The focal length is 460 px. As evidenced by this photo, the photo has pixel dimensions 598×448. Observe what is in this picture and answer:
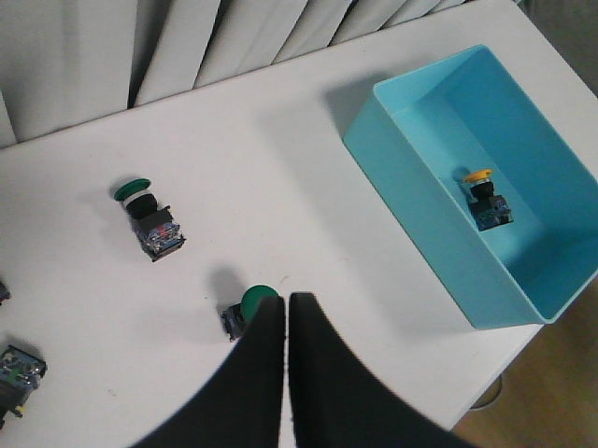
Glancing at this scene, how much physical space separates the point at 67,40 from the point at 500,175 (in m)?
0.588

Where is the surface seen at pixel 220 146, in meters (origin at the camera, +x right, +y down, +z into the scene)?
(-0.095, -0.069, 0.548)

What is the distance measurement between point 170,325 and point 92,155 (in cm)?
19.7

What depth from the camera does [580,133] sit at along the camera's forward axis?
0.821 meters

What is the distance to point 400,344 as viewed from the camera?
52.2 centimetres

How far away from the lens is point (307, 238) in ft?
1.761

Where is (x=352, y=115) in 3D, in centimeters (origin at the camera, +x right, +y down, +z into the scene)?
(7.5, -12.4, 64.4)

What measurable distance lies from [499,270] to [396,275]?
11.9 centimetres

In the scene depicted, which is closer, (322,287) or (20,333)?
(20,333)

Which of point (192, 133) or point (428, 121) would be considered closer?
point (192, 133)

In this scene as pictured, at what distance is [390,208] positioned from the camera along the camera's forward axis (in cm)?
59.4

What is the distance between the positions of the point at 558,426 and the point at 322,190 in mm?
1340

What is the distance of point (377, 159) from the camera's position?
0.571 m

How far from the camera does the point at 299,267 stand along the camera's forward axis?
518mm

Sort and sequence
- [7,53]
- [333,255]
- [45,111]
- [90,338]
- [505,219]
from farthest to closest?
[505,219] > [333,255] > [45,111] > [90,338] > [7,53]

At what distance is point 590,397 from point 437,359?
133.6cm

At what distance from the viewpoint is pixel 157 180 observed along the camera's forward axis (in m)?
0.500

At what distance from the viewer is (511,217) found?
616mm

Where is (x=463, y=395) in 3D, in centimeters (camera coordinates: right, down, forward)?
(18.7, 21.8, 52.6)

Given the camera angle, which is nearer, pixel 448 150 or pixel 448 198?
pixel 448 198

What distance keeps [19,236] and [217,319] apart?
0.656 feet

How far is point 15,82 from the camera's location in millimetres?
403

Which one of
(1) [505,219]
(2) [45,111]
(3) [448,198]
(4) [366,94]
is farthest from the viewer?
(4) [366,94]
